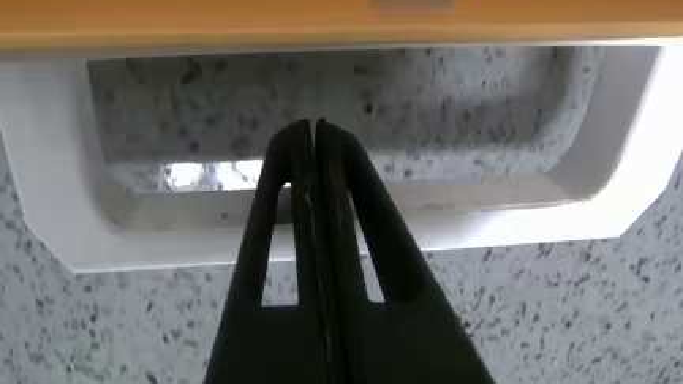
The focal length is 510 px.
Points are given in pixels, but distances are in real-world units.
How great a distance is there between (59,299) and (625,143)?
0.519ft

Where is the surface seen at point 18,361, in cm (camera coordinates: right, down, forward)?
(-10.4, 5.5, 15.4)

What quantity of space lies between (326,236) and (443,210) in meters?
0.046

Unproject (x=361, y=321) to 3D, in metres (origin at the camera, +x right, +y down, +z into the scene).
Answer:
(0.003, 0.019, 0.076)

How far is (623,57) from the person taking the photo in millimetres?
123

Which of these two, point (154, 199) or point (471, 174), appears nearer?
point (154, 199)

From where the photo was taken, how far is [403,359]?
7.2 centimetres

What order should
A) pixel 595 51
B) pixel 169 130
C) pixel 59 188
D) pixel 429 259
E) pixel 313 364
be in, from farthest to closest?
pixel 429 259 → pixel 595 51 → pixel 169 130 → pixel 59 188 → pixel 313 364

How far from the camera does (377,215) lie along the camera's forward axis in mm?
97

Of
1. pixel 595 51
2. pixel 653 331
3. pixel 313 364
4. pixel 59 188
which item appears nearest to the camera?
pixel 313 364

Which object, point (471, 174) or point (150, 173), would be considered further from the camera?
point (471, 174)

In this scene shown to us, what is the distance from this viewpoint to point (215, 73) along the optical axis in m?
0.128

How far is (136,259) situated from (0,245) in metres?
0.048

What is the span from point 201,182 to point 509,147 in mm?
92

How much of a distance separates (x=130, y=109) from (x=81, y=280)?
5.7 cm

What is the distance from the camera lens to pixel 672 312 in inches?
8.28

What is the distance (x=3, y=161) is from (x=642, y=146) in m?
0.158

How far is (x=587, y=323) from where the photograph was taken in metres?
0.203

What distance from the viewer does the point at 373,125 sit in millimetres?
146

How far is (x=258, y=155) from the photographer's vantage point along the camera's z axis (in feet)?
0.464

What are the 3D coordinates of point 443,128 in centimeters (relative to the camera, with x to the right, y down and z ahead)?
(2.9, -1.8, 15.2)

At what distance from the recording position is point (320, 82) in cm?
13.6

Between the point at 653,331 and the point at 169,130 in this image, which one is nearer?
the point at 169,130
